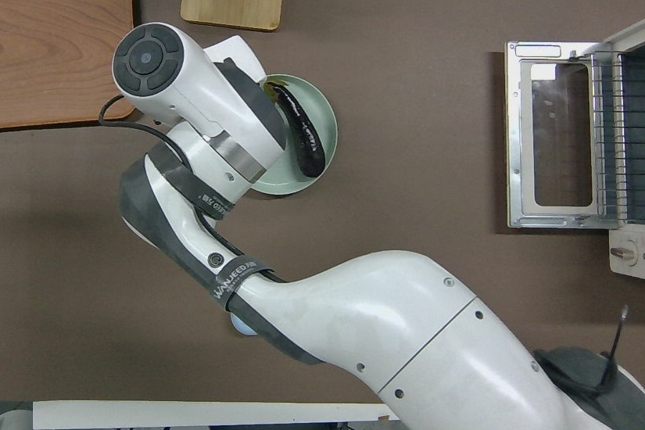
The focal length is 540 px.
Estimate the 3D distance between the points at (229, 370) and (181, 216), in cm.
42.8
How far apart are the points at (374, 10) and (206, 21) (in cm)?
27.5
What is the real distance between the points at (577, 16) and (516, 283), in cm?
44.5
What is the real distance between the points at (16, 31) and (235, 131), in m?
0.55
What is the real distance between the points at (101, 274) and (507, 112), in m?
0.68
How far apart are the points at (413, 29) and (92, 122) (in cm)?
54.0
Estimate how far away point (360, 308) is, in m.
0.40
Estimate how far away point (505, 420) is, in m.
0.36
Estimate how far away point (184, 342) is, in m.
0.82
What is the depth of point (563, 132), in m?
0.85
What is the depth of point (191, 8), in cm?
86.5
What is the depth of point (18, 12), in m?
0.87
